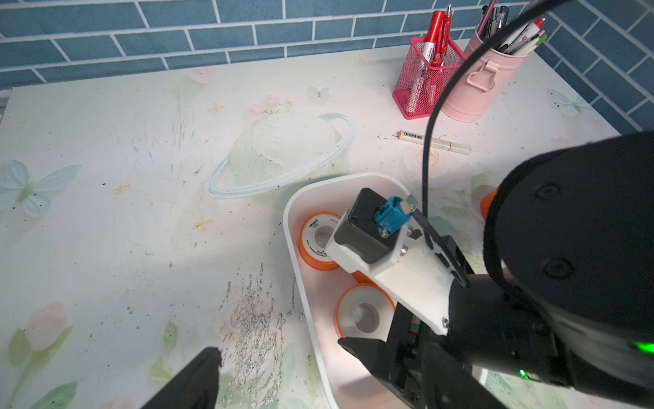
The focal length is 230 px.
[request] Is the orange tape roll at 316,230 inside 20 inches of the manipulator's finger tips?
[reply] Yes
